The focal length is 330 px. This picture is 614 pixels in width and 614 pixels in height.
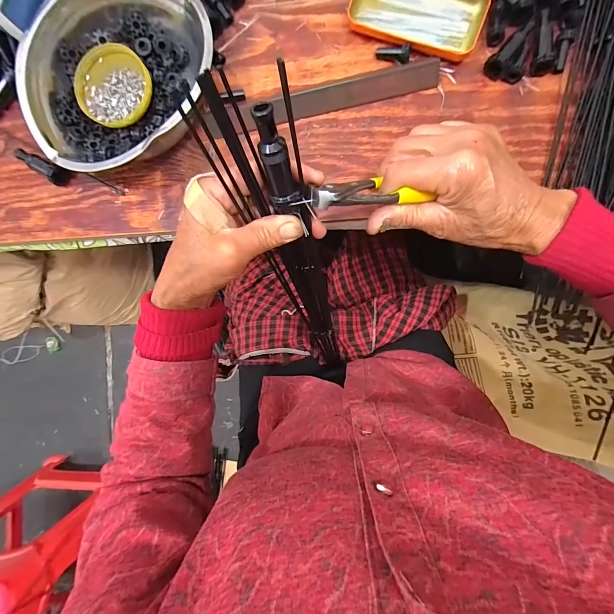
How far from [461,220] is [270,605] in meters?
0.253

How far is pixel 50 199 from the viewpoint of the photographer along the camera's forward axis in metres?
0.413

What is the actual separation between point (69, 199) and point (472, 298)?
0.717 meters

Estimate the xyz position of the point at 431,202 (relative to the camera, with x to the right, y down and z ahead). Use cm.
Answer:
(9.2, -7.8, 24.5)

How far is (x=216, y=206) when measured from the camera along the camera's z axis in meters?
0.233

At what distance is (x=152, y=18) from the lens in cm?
38.1

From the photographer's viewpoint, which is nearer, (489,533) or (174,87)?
(489,533)

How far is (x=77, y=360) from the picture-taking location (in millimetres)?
1352

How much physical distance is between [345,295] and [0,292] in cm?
79.2

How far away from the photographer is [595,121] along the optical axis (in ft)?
1.167

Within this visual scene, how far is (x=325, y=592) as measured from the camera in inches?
6.01

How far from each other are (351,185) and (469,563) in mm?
229

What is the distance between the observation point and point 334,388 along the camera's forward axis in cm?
42.2

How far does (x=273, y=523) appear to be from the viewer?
18.6 centimetres

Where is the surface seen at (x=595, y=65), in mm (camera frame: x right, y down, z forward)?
(312, -262, 358)

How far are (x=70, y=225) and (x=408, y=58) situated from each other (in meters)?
0.447

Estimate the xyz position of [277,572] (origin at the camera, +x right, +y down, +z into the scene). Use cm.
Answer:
(-1.5, 13.1, 16.3)

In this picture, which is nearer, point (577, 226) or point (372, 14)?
point (577, 226)

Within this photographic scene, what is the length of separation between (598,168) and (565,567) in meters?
0.390

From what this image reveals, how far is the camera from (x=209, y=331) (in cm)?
29.4

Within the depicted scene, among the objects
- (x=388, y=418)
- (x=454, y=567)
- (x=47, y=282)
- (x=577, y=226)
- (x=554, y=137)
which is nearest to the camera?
(x=454, y=567)

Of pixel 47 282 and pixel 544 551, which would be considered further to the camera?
pixel 47 282

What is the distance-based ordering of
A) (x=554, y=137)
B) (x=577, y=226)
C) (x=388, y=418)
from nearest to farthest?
(x=577, y=226) → (x=388, y=418) → (x=554, y=137)
